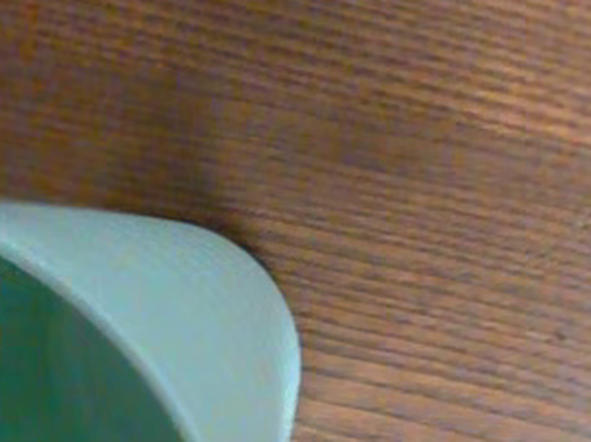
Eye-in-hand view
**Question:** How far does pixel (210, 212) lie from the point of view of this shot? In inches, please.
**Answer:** around 6.3 inches

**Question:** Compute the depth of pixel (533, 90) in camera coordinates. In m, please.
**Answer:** around 0.144 metres

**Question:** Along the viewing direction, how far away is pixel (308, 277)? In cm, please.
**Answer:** around 15.6 centimetres

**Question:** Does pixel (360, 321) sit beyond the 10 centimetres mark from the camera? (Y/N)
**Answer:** Y

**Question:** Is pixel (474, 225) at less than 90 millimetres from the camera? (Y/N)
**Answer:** N

